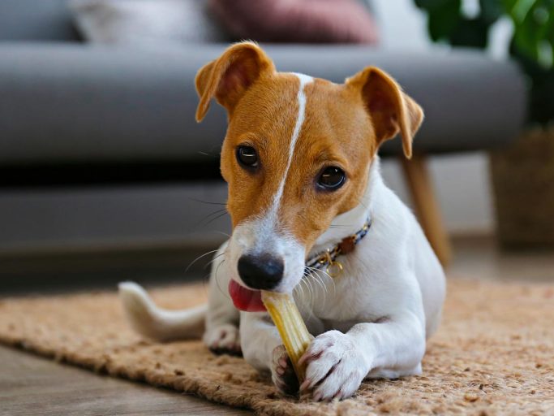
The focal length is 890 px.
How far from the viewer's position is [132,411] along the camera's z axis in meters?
1.05

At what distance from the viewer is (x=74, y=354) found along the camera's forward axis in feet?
4.53

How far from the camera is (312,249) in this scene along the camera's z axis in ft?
3.72

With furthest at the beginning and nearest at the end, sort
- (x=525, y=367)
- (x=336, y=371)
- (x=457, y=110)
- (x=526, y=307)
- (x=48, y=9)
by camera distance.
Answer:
(x=48, y=9)
(x=457, y=110)
(x=526, y=307)
(x=525, y=367)
(x=336, y=371)

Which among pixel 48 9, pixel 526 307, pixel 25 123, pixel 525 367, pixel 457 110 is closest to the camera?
pixel 525 367

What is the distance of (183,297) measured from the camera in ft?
7.21

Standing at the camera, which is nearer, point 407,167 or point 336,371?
point 336,371

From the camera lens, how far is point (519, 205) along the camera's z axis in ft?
11.6

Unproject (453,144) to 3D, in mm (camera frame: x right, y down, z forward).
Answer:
(546, -197, 2747)

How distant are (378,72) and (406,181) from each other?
66.5 inches

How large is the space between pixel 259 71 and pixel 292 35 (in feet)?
5.78

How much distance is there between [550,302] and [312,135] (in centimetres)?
104

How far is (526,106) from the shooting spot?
115 inches

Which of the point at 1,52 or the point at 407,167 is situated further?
the point at 407,167

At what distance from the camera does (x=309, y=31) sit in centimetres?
292

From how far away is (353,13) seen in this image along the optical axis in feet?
10.0

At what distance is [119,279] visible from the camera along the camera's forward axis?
9.29ft

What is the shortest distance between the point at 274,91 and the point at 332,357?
0.36m

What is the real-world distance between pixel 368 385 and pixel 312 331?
132 mm

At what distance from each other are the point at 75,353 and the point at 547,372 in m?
0.70

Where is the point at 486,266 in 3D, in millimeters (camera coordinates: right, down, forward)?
(666, 185, 2830)

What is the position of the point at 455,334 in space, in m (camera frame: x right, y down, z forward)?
(0.31, 0.22, 1.52)
